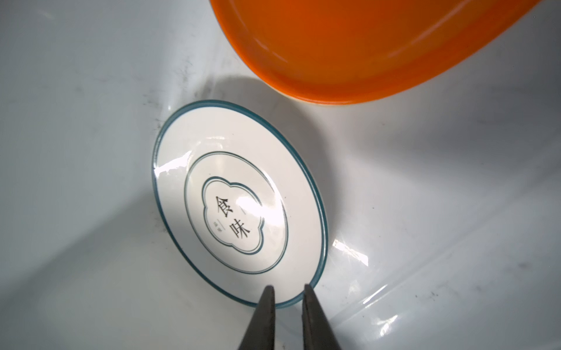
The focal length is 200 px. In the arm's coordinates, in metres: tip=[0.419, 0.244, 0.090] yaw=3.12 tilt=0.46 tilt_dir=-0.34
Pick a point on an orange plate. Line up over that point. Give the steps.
Orange plate: pixel (332, 51)
Spot straight below the gripper: (315, 234)
Gap right in the image ≈ 0.008 m
Gap up in the image ≈ 0.103 m
Image right, in the arm's axes = (cos(yaw), sin(yaw)) = (cos(3.12), sin(3.12)) = (-1.000, 0.022)
Image up, in the arm's axes = (-sin(yaw), cos(yaw)) = (-0.022, -1.000)
Move = gap right · image right + gap up · image up = 0.008 · (-1.000, 0.022) + 0.103 · (-0.022, -1.000) = (-0.010, -0.103) m
New position = tip + move = (0.419, 0.244) + (-0.010, -0.103) = (0.409, 0.141) m
Length of the move = √((-0.010)² + (-0.103)²) = 0.103 m
Already lined up (within 0.02 m)? 0.103 ≥ 0.02, so no
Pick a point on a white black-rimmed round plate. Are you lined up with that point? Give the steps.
White black-rimmed round plate: pixel (238, 199)
Spot straight below the gripper: (315, 234)
Gap right in the image ≈ -0.075 m
Gap up in the image ≈ 0.007 m
Image right, in the arm's axes = (cos(yaw), sin(yaw)) = (cos(3.12), sin(3.12)) = (-1.000, 0.022)
Image up, in the arm's axes = (-sin(yaw), cos(yaw)) = (-0.022, -1.000)
Move = gap right · image right + gap up · image up = -0.075 · (-1.000, 0.022) + 0.007 · (-0.022, -1.000) = (0.075, -0.009) m
New position = tip + move = (0.419, 0.244) + (0.075, -0.009) = (0.494, 0.235) m
Length of the move = √(0.075² + (-0.009)²) = 0.076 m
Lined up (within 0.02 m)? 0.076 ≥ 0.02, so no
